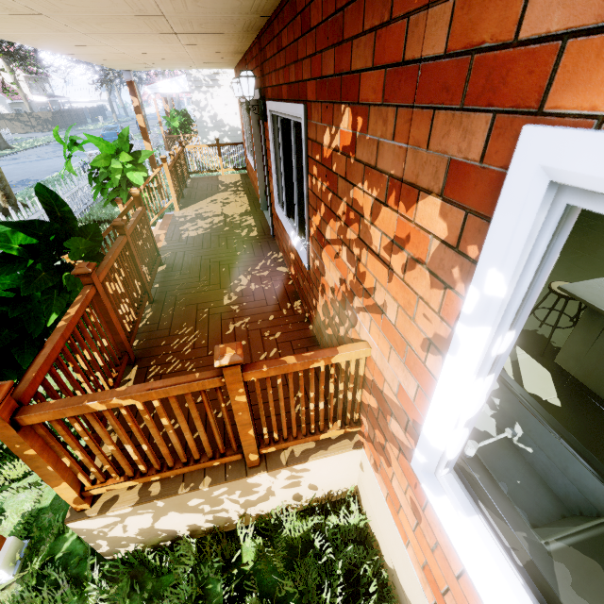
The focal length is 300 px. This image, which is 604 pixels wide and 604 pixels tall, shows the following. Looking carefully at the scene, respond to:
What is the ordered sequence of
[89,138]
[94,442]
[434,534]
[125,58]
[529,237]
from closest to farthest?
[529,237] → [434,534] → [94,442] → [125,58] → [89,138]

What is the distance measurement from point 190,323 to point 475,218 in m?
3.26

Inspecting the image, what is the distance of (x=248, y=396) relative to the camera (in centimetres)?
178

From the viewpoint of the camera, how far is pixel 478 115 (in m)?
0.79

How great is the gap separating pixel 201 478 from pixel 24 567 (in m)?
1.69

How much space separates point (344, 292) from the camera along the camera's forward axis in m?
2.08

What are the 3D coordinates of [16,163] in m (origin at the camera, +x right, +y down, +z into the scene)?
(-18.30, -8.86, 19.36)

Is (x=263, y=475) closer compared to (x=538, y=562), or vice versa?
(x=538, y=562)

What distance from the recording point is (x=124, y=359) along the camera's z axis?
282 cm

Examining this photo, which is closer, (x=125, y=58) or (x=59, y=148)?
(x=125, y=58)

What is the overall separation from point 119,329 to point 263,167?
4.76 m

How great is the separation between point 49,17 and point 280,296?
11.3ft

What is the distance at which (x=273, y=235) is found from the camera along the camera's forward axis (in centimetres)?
554

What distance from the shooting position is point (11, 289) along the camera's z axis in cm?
289

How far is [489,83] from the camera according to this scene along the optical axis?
74 centimetres

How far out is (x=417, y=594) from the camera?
1674 millimetres

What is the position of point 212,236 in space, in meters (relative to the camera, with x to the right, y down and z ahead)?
(-1.68, -1.24, 5.70)

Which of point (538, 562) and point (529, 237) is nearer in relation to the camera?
point (529, 237)

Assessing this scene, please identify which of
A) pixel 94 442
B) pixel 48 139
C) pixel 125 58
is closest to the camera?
pixel 94 442

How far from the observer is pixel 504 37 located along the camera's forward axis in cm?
69

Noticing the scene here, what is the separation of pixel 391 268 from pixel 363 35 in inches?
39.4

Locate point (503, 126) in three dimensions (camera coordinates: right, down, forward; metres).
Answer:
(0.48, -0.42, 0.72)

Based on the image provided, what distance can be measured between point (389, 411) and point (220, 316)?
8.14ft
